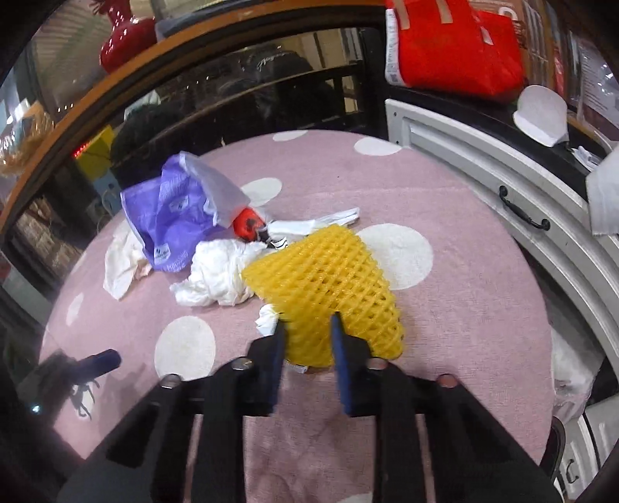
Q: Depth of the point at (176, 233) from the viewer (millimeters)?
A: The camera is 196 mm from the point at (176, 233).
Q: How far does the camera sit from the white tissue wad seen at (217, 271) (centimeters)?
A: The white tissue wad seen at (217, 271) sits about 16.9 cm away.
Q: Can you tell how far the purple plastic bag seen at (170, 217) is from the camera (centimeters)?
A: I'd say 19.4 cm.
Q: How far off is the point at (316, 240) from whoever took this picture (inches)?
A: The point at (316, 240) sits about 6.1 in away.
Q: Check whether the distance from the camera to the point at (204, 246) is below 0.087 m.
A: Nope.
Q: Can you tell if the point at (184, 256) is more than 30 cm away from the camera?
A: Nope.
